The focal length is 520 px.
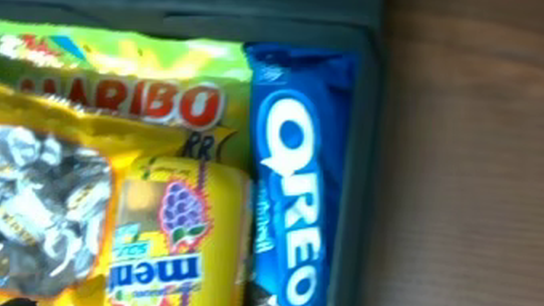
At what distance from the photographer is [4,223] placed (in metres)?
0.226

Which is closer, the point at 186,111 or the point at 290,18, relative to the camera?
the point at 290,18

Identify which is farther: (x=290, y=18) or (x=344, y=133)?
(x=344, y=133)

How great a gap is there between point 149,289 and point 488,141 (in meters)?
0.161

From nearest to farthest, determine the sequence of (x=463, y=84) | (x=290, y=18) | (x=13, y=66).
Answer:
(x=290, y=18) < (x=463, y=84) < (x=13, y=66)

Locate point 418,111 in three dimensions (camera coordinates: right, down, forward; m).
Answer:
(0.070, -0.020, 0.244)

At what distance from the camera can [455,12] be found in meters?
0.238

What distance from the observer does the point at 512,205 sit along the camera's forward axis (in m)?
0.234

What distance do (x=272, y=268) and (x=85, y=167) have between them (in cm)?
9.1

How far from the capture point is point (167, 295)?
0.635 ft

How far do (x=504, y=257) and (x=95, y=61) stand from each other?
0.709 feet

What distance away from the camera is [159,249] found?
7.75 inches

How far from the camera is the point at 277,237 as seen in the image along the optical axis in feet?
0.714

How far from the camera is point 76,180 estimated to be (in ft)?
0.742

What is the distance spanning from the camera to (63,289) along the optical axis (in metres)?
0.223

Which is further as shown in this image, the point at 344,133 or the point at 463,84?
the point at 463,84

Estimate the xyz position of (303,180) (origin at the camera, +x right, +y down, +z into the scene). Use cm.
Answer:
(1.3, 1.1, 21.6)

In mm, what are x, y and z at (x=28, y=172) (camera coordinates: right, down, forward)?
(-105, 8, 226)

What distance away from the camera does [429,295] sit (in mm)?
245

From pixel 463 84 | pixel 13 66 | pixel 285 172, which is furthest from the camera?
pixel 13 66

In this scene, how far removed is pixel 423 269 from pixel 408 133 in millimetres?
65

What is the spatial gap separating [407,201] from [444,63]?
0.067m

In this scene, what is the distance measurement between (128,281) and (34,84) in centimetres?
12.1
